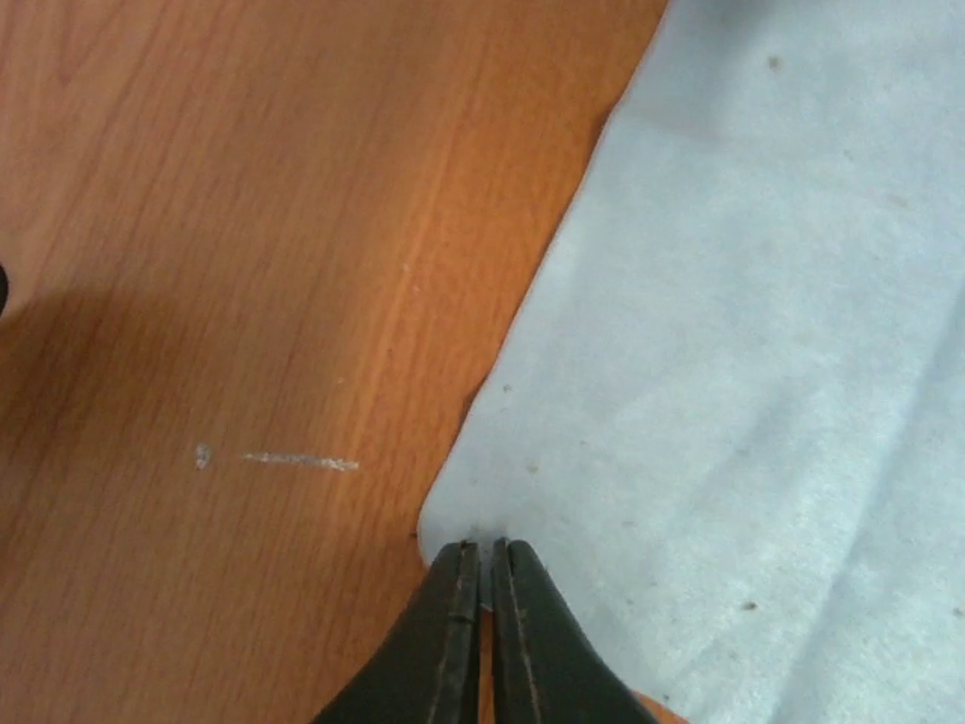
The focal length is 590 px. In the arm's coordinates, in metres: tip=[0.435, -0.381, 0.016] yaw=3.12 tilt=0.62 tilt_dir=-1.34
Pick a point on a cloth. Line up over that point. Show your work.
Cloth: pixel (715, 426)
Spot straight below the gripper: (488, 577)
Offset right in the picture ≈ 0.037 m
Offset up in the picture ≈ 0.024 m
Picture right, in the arm's axes = (cos(yaw), sin(yaw)) = (cos(3.12), sin(3.12)) = (-1.000, 0.022)
Picture up, in the arm's axes = (-sin(yaw), cos(yaw)) = (-0.022, -1.000)
Move = offset right · picture right + offset up · picture up = 0.037 · (-1.000, 0.022) + 0.024 · (-0.022, -1.000) = (-0.038, -0.023) m
Target = tip + move = (0.435, -0.381) + (-0.038, -0.023) = (0.397, -0.404) m
Distance to move = √((-0.038)² + (-0.023)²) = 0.044 m
Lined up before the move (within 0.02 m)? 0.044 ≥ 0.02, so no
